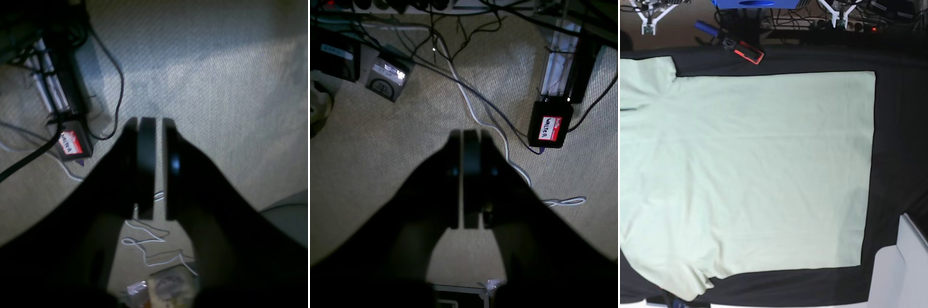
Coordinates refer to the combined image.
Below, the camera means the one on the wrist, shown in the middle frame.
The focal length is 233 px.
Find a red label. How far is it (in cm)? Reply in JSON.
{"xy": [549, 129], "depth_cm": 66.4}
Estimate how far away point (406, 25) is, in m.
0.599
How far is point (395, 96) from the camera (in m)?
0.694
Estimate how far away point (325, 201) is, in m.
1.049
